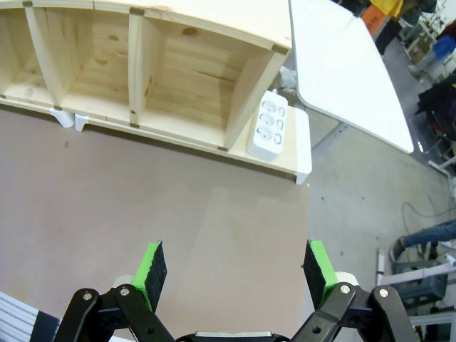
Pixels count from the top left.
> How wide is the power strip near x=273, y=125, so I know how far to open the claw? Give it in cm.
6.9 centimetres
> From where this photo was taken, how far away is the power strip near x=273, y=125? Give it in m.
0.570 metres
